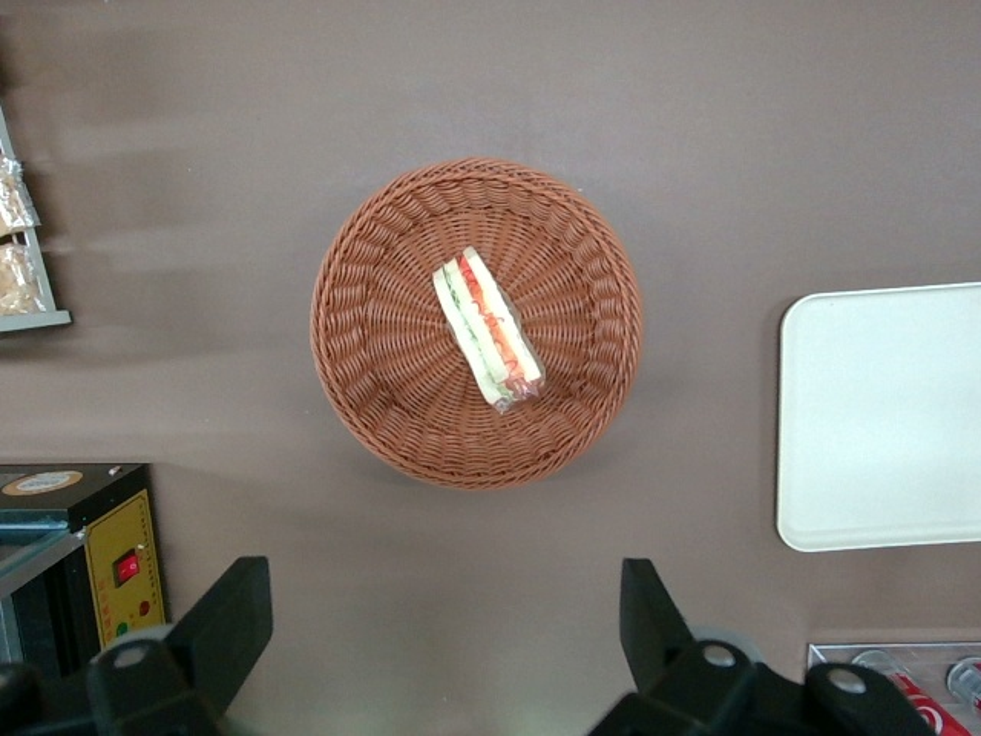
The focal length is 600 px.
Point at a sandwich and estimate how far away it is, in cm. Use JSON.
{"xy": [486, 327], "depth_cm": 48.2}
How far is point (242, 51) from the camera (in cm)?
53.5
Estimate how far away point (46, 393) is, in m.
0.599
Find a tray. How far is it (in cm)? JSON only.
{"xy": [880, 416], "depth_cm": 58.9}
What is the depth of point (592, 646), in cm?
64.5
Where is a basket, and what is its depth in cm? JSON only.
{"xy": [353, 336], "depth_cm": 56.1}
